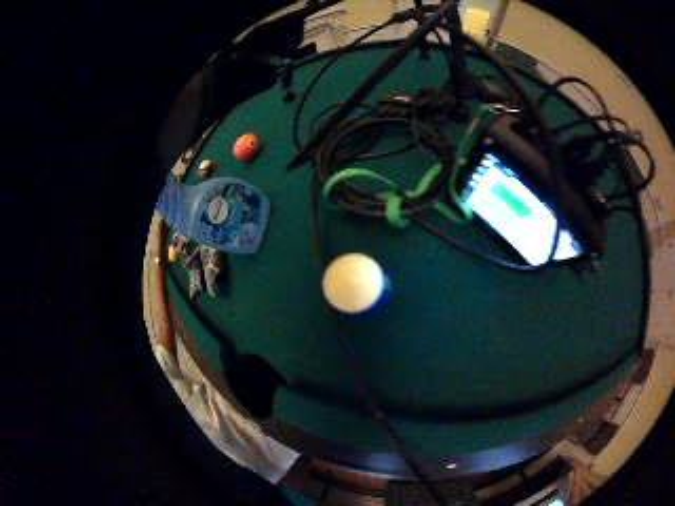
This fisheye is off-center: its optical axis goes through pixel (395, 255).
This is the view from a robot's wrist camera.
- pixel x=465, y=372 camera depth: 6.0 inches.
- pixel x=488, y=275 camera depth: 6.8 inches.
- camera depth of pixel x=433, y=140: 7.6 inches.
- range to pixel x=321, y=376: 6.2 inches.
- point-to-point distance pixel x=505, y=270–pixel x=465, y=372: 4.8 inches.
